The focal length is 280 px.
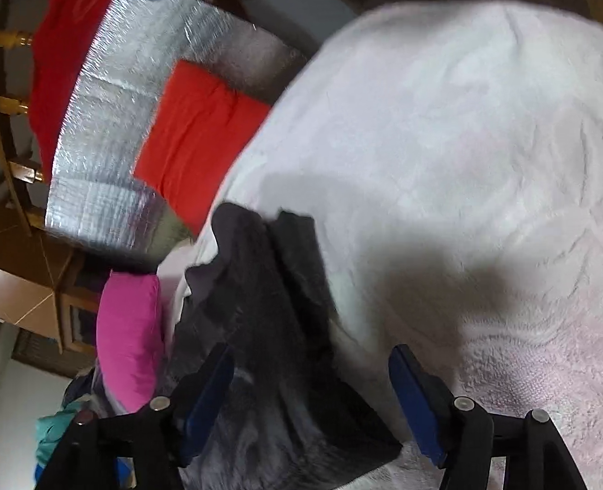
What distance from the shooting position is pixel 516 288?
94mm

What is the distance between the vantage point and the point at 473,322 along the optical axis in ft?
0.357

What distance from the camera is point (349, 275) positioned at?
174 millimetres

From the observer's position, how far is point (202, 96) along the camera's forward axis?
60.6 cm

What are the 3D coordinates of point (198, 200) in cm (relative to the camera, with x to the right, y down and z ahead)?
(-25.3, -11.4, 66.4)

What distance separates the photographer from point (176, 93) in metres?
0.625

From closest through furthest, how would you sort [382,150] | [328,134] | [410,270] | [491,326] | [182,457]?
[182,457] → [491,326] → [410,270] → [382,150] → [328,134]

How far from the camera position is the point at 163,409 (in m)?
0.065

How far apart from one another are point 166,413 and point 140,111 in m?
0.888

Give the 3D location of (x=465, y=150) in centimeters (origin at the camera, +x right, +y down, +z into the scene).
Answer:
(8.6, -5.2, 12.5)

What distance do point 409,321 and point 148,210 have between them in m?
0.996

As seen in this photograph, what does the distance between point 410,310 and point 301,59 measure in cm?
79.1

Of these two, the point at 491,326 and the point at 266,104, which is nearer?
the point at 491,326

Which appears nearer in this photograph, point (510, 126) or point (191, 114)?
point (510, 126)

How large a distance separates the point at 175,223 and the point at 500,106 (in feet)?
3.404

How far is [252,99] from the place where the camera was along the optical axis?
60.3 centimetres

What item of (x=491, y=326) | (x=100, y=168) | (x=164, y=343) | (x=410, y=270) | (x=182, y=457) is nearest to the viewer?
(x=182, y=457)

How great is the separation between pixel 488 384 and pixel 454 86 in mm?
173

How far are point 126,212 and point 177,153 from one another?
0.385 meters

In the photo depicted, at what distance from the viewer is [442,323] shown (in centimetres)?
12.3

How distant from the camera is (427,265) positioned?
13.7 cm

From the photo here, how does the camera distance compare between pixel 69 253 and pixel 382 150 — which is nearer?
pixel 382 150

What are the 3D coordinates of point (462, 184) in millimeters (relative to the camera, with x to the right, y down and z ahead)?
(80, -32, 122)
